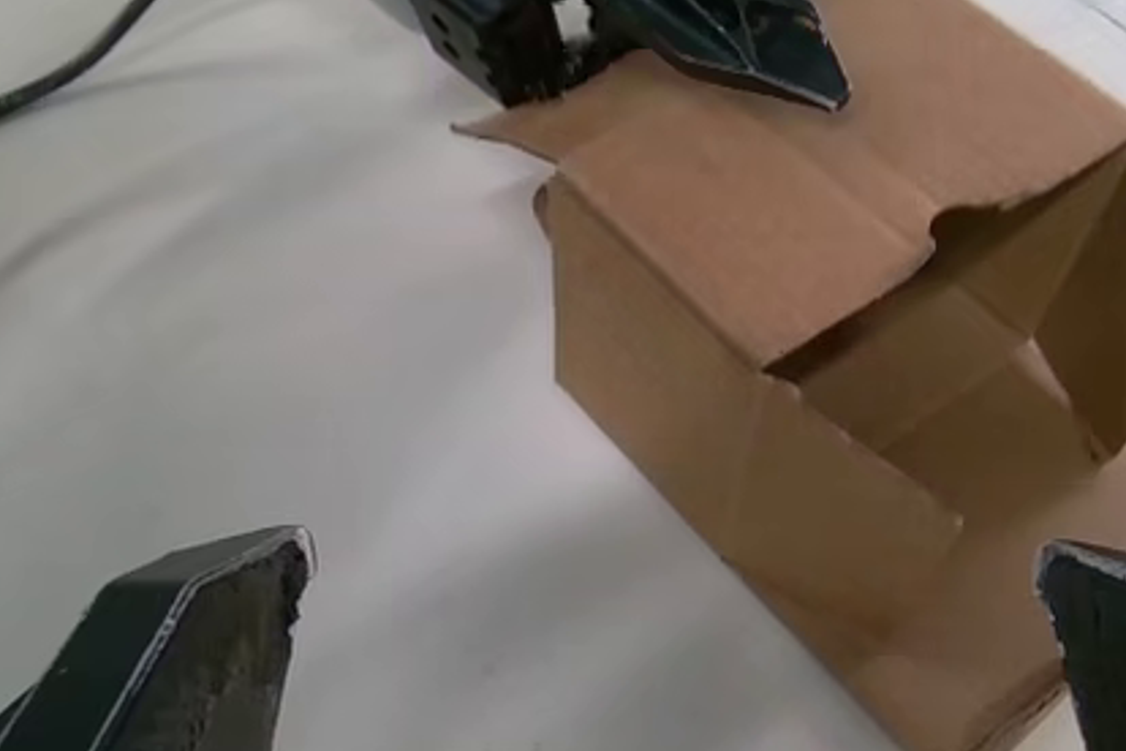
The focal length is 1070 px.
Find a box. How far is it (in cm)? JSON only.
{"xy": [866, 303], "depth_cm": 18.4}
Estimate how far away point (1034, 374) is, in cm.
25.5
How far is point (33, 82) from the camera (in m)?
0.307
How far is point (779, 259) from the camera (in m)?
0.189
